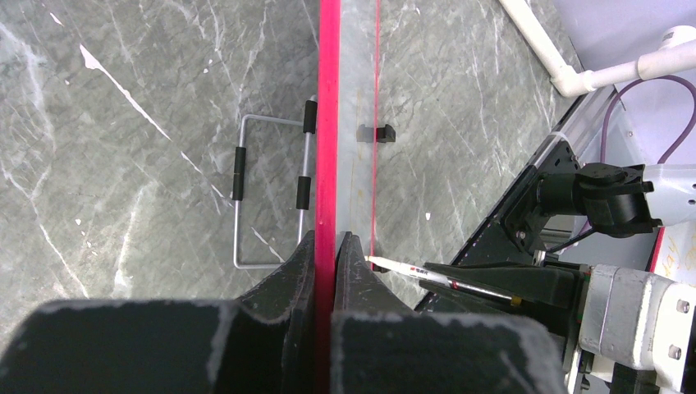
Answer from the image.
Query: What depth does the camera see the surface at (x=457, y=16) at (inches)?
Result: Its depth is about 19.0 in.
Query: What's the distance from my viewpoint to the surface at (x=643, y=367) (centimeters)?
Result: I'd say 14.8 cm.
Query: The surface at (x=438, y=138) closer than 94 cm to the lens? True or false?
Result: true
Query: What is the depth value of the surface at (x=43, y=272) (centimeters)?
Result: It's about 28.3 cm away.
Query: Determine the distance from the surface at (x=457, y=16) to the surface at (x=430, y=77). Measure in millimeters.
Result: Around 103 mm, point to point.
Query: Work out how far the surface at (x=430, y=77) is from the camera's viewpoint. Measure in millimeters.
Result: 461 mm or so.
